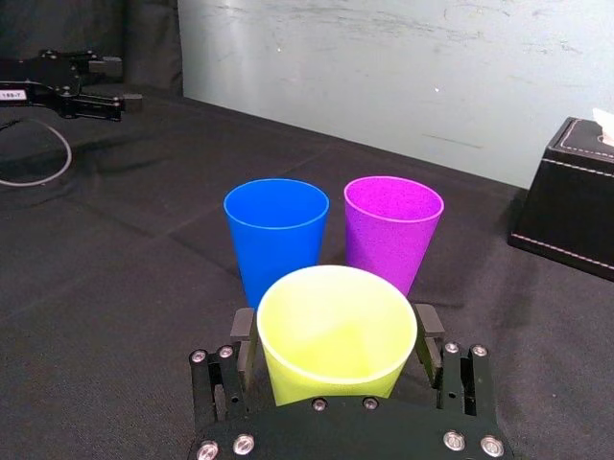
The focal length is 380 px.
> Can you tell if the yellow-green cup at (x=331, y=317) is more than 89 mm away from the camera? Write 1 for yes and 0 for no.
1
> Is the surface at (x=32, y=432) less than 90 mm from the camera? Write 1 for yes and 0 for no.
0
> How far away does the blue cup at (x=275, y=231) sit from the point where this was shot? Use mm.
about 204 mm
> What is the distance between the camera and the surface at (x=364, y=391)? Use mm.
about 146 mm
> I'm checking: the purple cup at (x=393, y=231) further than 400 mm from the camera? Write 1 for yes and 0 for no.
0
> How much distance separates the camera from the surface at (x=417, y=376)? Use mm.
about 224 mm
> Looking at this photo, what's the depth of the surface at (x=128, y=198)? Use mm.
about 393 mm
